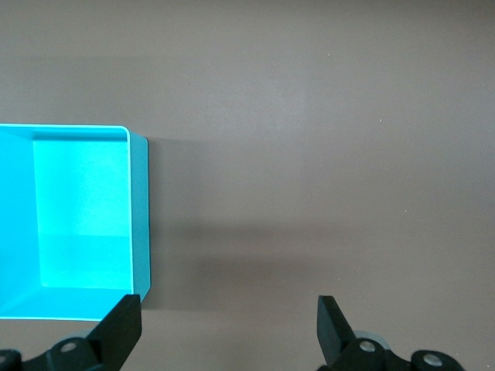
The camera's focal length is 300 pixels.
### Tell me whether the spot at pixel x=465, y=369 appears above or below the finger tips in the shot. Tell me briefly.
In the shot, the spot at pixel x=465, y=369 is below the finger tips.

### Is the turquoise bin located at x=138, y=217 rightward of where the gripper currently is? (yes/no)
No.

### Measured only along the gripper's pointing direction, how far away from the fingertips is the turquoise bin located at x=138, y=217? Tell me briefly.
That'd be 0.343 metres.

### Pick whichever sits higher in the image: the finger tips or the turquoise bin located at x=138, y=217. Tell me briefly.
The turquoise bin located at x=138, y=217 is higher in the image.

